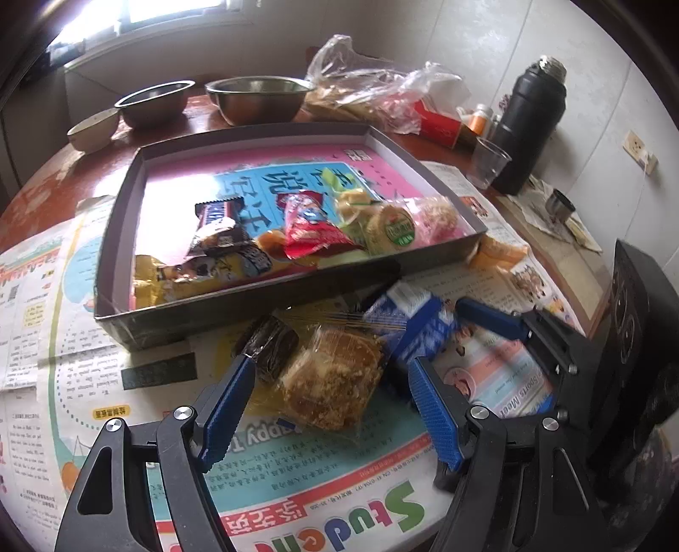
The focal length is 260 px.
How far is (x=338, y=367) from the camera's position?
0.385ft

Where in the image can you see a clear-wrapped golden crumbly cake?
(335, 378)

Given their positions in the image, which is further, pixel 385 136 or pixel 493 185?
pixel 493 185

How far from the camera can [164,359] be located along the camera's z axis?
0.13m

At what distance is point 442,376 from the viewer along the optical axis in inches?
6.35

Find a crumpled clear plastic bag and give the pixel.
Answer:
(373, 85)

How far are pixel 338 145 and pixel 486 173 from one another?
24.8 centimetres

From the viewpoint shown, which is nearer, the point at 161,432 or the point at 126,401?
the point at 161,432

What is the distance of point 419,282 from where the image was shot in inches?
8.13

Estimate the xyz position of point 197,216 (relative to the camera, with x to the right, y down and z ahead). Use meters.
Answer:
(-0.107, -0.058, 0.180)

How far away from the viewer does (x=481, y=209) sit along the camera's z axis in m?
0.31

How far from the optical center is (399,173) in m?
0.29

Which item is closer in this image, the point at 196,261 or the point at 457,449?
the point at 457,449

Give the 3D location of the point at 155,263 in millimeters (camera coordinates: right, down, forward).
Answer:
(-103, -16, 125)

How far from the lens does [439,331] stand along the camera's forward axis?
0.500ft

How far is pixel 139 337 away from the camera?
11.8 centimetres

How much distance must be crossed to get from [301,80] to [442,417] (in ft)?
1.65

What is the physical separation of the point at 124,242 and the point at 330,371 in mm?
179

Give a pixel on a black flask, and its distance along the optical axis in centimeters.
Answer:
(530, 123), 27.4 centimeters

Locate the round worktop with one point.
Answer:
(37,204)

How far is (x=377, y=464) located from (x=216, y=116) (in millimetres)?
536
